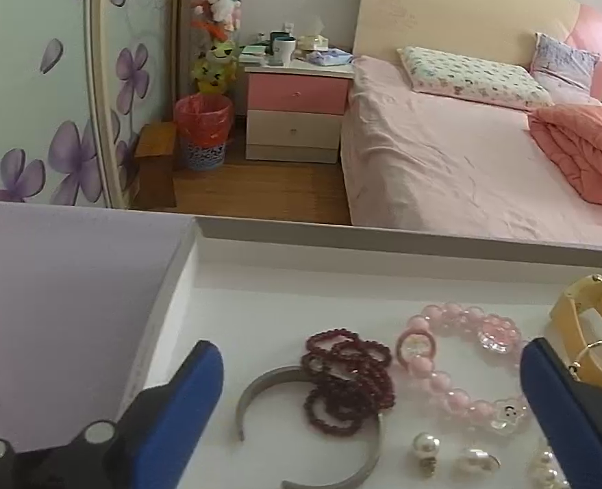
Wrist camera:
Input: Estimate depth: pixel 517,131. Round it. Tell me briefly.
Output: Pixel 517,131 appears at a camera distance of 137 cm.
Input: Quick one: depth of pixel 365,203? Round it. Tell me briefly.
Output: In camera coordinates, pixel 365,203 has a depth of 126 cm.
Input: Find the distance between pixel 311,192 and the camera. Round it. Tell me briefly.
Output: The camera sees pixel 311,192 at a depth of 174 cm.
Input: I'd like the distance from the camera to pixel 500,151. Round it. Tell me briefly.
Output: Measured from the camera, pixel 500,151 is 121 cm away.
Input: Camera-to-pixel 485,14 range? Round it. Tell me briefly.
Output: Looking through the camera, pixel 485,14 is about 171 cm away.
